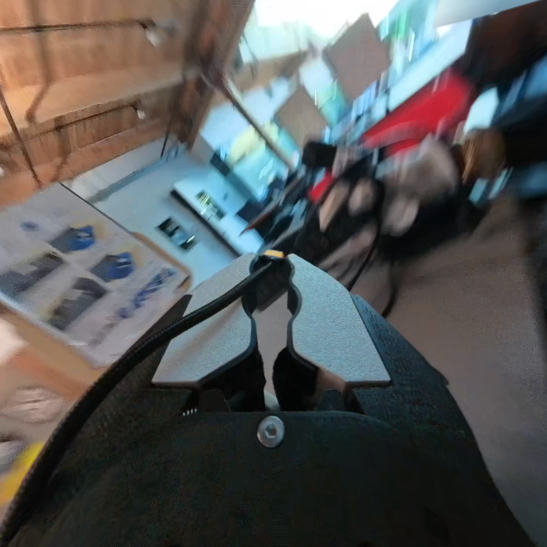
distance from camera to point 174,2?
3.00 meters.
How far apart, point to point, are point 91,161 and point 389,389?
5.22 meters.
Judging from the image, how far is point 251,294 from point 337,380?
0.05 meters.
How much distance separates the camera from point 511,42?
1.25 meters.
Seen from the camera, which is farther off, point 91,161 or point 496,35?
Point 91,161.
